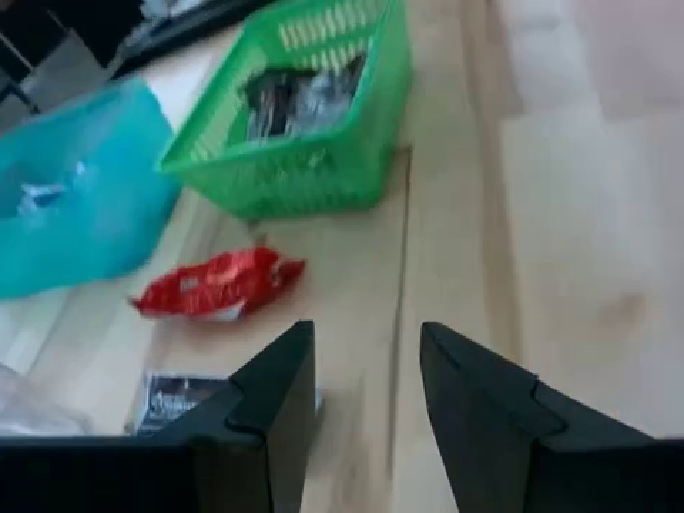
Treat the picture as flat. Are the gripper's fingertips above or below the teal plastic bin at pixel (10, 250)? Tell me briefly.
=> The gripper's fingertips appear below the teal plastic bin at pixel (10, 250) in the picture.
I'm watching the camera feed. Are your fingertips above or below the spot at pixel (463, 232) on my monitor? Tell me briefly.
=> The fingertips appear below the spot at pixel (463, 232) in the picture.
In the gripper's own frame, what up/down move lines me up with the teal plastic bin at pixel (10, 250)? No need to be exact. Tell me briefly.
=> Shift 3 centimeters down.
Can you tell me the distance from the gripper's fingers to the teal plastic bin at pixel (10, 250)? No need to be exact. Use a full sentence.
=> The fingertips are 26 centimeters from the teal plastic bin at pixel (10, 250).
